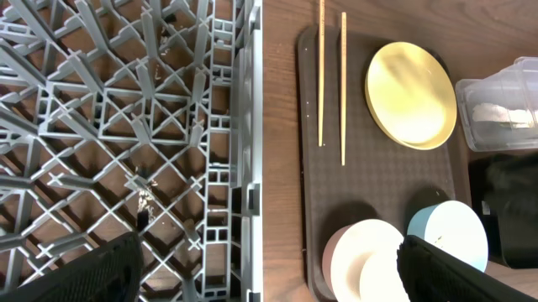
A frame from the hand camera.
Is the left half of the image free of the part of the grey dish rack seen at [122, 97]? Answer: No
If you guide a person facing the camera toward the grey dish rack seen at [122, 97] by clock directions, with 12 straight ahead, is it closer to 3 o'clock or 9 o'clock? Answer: 3 o'clock
